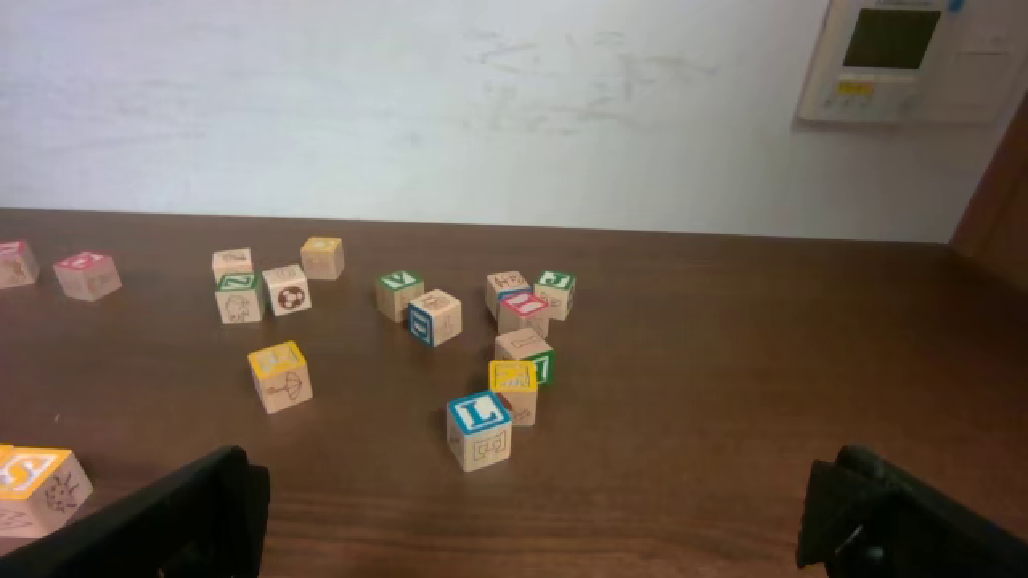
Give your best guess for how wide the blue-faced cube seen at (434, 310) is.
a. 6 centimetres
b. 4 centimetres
b. 4 centimetres
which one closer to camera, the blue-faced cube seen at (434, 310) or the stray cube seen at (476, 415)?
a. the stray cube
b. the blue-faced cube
a. the stray cube
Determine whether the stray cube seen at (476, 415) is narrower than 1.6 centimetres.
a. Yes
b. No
b. No
